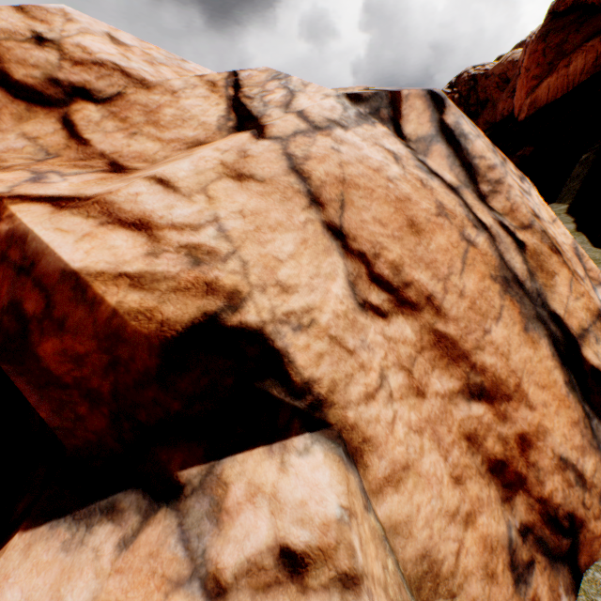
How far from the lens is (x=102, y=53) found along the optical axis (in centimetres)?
437

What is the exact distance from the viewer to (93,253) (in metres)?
2.37

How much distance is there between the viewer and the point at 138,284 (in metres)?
2.31

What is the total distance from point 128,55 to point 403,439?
6.57 metres

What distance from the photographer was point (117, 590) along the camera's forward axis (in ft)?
5.98

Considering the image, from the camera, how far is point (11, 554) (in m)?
2.03

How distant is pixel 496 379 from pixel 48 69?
7.18 m

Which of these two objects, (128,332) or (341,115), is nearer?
(128,332)

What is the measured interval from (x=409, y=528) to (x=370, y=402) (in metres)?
1.15

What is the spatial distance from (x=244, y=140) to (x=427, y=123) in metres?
3.50

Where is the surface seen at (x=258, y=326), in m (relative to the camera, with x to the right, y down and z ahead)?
(-0.36, 0.22, 2.59)

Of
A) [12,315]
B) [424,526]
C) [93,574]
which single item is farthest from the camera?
[424,526]

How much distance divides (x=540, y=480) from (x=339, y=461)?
3.29 m

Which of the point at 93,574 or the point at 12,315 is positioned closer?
the point at 93,574

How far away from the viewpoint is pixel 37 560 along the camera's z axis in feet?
6.51

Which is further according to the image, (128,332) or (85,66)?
(85,66)

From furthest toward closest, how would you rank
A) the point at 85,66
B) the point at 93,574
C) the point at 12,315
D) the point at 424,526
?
the point at 85,66 → the point at 424,526 → the point at 12,315 → the point at 93,574

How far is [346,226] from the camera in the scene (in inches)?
142

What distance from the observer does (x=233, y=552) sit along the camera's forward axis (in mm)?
1889

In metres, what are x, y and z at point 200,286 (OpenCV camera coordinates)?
(-0.82, -0.11, 2.46)

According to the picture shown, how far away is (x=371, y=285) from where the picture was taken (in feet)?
11.5

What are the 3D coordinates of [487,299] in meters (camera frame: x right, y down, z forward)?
(2.67, -0.02, 4.28)

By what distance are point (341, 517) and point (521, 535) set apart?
3.03m
